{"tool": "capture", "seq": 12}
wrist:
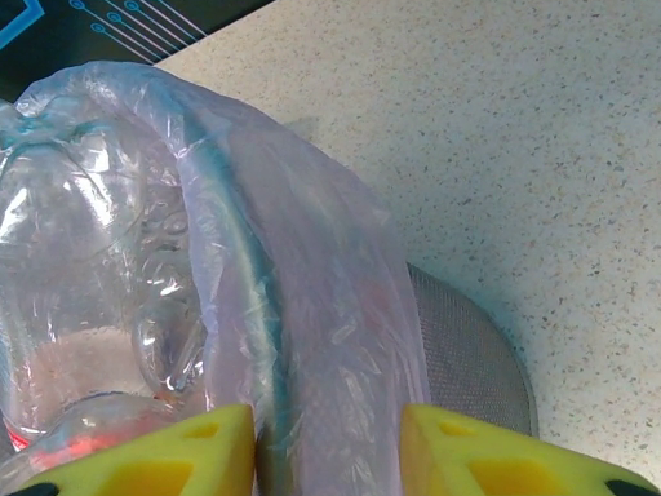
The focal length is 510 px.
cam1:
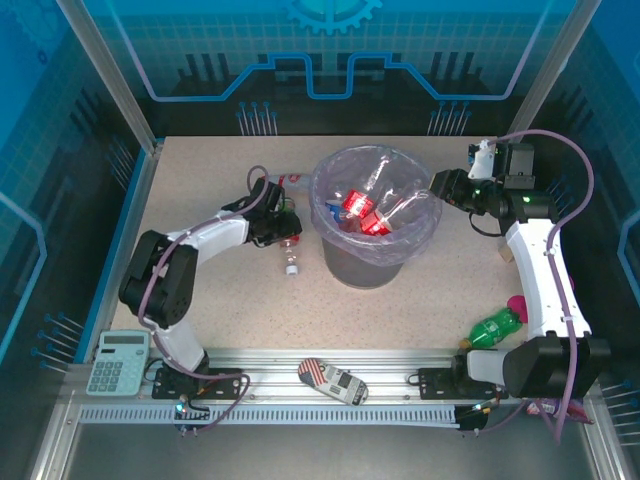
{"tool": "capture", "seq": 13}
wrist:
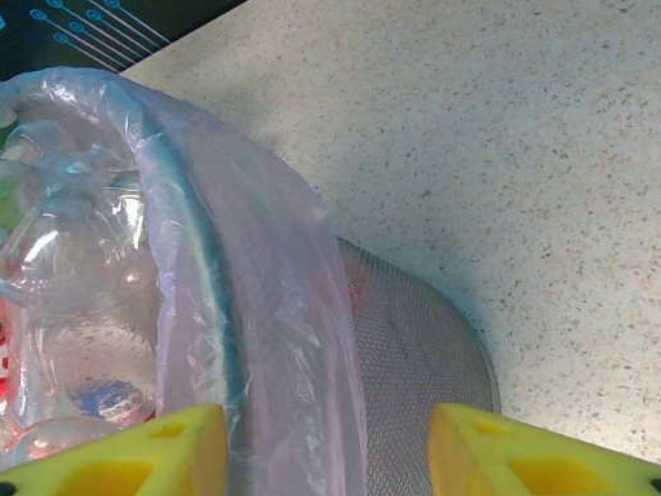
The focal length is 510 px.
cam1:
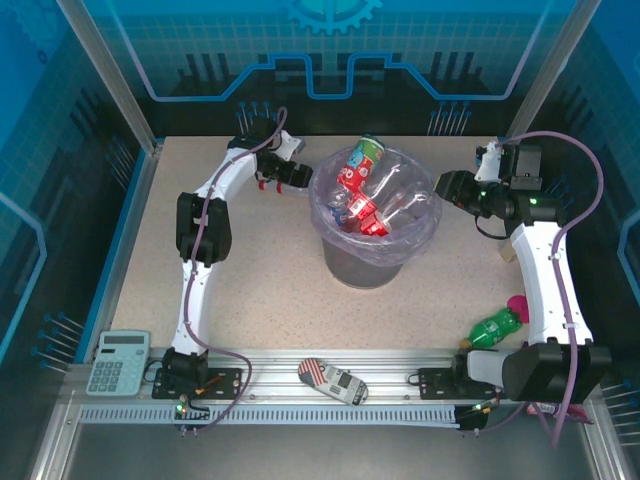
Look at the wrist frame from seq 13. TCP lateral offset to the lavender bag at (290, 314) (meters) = 0.01 to the left
